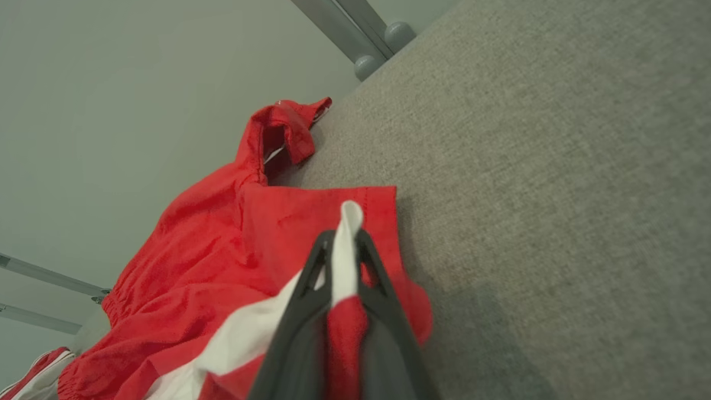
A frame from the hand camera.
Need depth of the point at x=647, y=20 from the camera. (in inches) 5.3 inches
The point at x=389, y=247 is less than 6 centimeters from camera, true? No
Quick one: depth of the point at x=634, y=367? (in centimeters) 9.0 centimeters
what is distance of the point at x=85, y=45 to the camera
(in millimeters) 509 millimeters
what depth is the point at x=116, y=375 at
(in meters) 0.223 meters
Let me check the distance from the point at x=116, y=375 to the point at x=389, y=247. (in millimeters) 202 millimeters
